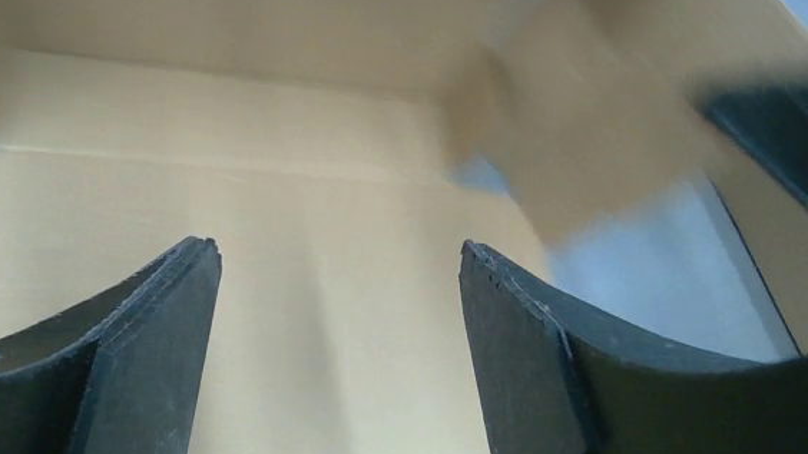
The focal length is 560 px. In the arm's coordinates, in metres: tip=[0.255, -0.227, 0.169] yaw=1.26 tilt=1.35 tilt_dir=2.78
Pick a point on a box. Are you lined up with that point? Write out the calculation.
Box: at (252, 46)
Going straight down, the gripper lands at: (263, 357)
Error right in the image ≈ -0.021 m
Error up in the image ≈ 0.163 m
Image right, in the arm's axes = (cos(yaw), sin(yaw)) = (cos(1.26), sin(1.26)) = (0.306, 0.952)
Image up, in the arm's axes = (-sin(yaw), cos(yaw)) = (-0.952, 0.306)
Move = error right * image right + error up * image up = -0.021 * (0.306, 0.952) + 0.163 * (-0.952, 0.306) = (-0.162, 0.030) m
New position = tip + move = (0.255, -0.227) + (-0.162, 0.030) = (0.093, -0.197) m
Length of the move = sqrt((-0.162)^2 + 0.030^2) = 0.165 m
Lined up (within 0.02 m)? 0.165 >= 0.02, so no
